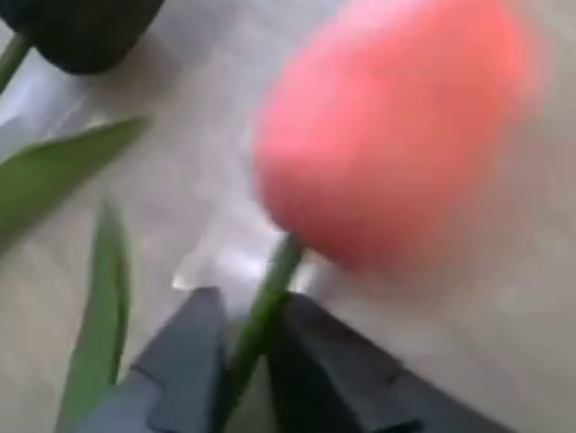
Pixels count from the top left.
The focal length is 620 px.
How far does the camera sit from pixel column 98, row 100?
13.2 cm

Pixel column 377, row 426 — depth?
6.4 cm

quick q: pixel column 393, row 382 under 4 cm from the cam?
no

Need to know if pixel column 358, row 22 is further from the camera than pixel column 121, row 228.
no

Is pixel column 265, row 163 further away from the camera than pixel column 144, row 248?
no

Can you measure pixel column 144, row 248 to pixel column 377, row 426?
6.7 cm

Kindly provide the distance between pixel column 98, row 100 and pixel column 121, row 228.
3.2 cm

